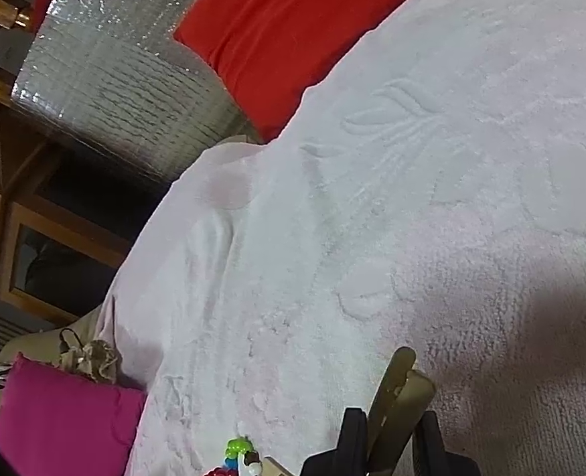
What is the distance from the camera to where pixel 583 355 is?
0.110 metres

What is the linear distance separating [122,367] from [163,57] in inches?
26.54

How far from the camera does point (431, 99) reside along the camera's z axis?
0.272 metres

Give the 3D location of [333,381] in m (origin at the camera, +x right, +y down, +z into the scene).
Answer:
(0.020, 0.077, 0.211)

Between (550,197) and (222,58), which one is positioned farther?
(222,58)

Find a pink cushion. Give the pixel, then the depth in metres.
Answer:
[55, 444], 0.551 metres

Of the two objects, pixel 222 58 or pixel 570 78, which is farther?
pixel 222 58

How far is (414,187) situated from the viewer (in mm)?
233

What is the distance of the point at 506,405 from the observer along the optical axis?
0.125 meters

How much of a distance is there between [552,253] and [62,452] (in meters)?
0.724

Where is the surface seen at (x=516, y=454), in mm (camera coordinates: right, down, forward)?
(75, 74, 112)

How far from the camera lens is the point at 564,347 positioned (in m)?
0.118

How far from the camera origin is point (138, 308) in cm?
66.5

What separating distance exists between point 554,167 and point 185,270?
501 millimetres

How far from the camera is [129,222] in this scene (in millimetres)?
1033

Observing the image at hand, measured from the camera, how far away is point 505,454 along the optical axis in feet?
0.379

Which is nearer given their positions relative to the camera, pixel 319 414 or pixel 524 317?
pixel 524 317

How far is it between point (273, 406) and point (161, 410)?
0.262 meters
